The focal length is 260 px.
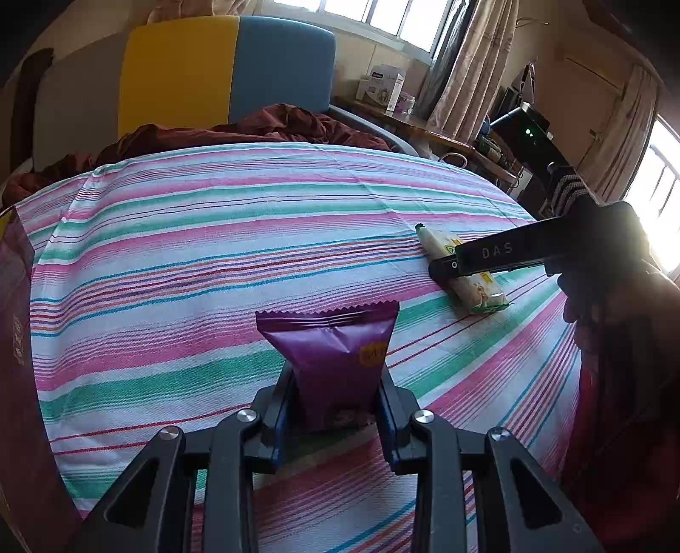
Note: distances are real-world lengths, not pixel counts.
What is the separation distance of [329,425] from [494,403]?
0.378 feet

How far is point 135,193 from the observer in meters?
0.194

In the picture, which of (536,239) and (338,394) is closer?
(338,394)

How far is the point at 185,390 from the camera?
0.103 metres

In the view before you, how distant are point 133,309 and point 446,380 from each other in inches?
7.61

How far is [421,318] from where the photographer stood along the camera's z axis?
17.5cm

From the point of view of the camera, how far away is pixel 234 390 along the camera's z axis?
0.111 m

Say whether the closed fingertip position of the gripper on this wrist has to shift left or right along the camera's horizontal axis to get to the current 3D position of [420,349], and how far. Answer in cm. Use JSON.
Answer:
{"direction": "right", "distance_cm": 5.5}

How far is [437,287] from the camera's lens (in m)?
0.203

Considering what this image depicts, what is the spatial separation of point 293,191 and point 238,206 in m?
0.065

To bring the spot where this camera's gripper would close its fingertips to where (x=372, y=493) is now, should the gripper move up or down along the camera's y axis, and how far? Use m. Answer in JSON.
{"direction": "down", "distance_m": 0.053}

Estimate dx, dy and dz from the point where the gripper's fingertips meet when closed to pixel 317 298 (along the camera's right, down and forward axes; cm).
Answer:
(-1.0, -3.4, 3.3)

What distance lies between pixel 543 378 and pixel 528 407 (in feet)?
0.144

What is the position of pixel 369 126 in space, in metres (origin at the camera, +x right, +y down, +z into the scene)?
(0.109, -0.524, 0.678)

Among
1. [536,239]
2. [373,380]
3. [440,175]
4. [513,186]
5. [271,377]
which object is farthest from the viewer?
[513,186]

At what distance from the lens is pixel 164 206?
0.189 metres

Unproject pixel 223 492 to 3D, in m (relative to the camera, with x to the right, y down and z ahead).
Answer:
(-0.026, 0.047, 0.045)

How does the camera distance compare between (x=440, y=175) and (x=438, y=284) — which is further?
(x=440, y=175)

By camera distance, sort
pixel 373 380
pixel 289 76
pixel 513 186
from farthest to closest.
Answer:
pixel 513 186
pixel 289 76
pixel 373 380

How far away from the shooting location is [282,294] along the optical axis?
159 millimetres

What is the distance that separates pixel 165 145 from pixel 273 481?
1.361 feet

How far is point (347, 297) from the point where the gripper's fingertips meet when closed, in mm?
53

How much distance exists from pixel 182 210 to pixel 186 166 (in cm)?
10.7

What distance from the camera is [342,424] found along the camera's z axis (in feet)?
0.334

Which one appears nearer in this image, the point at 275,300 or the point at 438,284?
the point at 275,300

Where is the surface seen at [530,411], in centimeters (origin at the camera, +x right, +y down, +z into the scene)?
(14.5, 8.4, 13.9)

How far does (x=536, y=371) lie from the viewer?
0.167 metres
